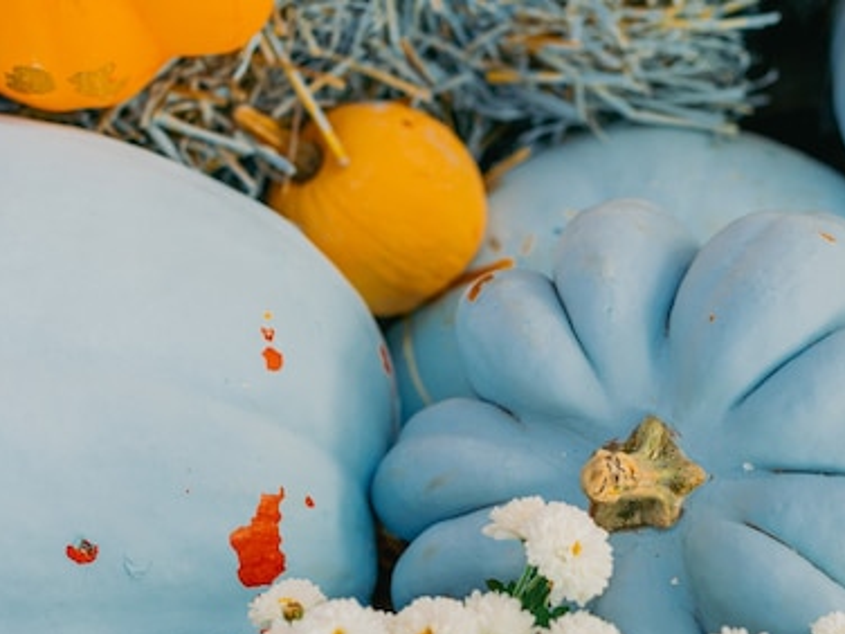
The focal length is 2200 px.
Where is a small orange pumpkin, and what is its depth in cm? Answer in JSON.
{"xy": [387, 201], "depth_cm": 103.4}
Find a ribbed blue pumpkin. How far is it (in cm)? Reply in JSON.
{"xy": [733, 408], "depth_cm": 90.9}
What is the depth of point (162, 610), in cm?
89.8
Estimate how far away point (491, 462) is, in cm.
91.8
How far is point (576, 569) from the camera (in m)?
0.774
